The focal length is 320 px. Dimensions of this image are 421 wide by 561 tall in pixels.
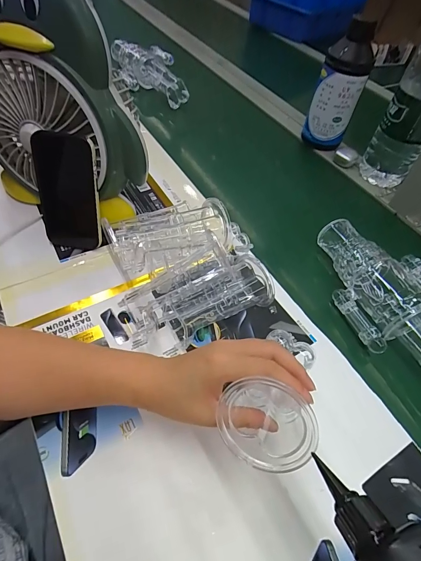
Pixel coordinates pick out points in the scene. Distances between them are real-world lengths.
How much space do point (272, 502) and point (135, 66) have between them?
2.995ft

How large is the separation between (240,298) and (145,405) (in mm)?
183

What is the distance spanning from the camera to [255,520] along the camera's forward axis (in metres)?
0.295

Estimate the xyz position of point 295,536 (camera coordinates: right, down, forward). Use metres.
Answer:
(0.076, 0.229, 0.290)

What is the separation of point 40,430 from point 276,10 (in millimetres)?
1305

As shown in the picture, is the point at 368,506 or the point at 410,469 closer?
the point at 368,506

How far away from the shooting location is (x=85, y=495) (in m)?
0.295

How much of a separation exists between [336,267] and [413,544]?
35.3cm

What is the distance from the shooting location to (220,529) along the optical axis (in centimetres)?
29.0

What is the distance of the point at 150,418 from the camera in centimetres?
33.6

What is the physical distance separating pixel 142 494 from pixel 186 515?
4.4 centimetres

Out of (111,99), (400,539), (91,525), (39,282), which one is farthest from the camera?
(39,282)

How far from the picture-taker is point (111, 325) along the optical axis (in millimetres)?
406

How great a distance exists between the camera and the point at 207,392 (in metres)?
0.263

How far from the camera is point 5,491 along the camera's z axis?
15.35 inches

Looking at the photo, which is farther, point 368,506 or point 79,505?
point 79,505

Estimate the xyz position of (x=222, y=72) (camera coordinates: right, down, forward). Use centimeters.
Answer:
(3.5, -58.7, 91.3)

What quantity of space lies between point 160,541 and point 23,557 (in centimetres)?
16.7

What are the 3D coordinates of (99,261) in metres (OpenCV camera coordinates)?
(-0.158, -0.027, 0.461)

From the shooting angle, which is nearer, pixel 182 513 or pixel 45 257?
pixel 182 513

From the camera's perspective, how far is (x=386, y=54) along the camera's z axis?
984mm

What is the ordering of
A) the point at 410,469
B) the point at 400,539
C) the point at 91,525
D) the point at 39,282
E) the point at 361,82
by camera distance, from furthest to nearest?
the point at 361,82 → the point at 39,282 → the point at 410,469 → the point at 91,525 → the point at 400,539

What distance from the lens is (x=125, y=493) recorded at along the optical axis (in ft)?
0.982
